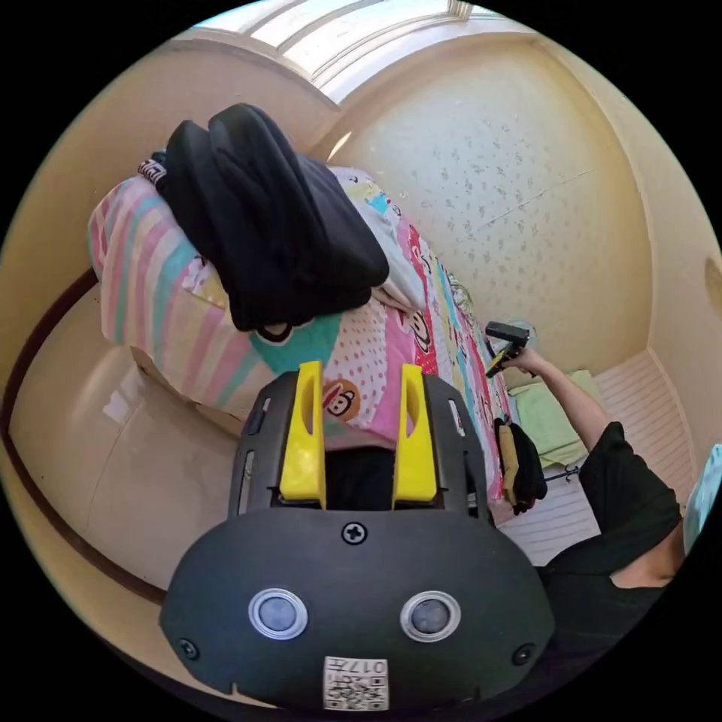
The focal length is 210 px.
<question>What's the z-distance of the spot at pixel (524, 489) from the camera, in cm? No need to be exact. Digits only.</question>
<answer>70</answer>
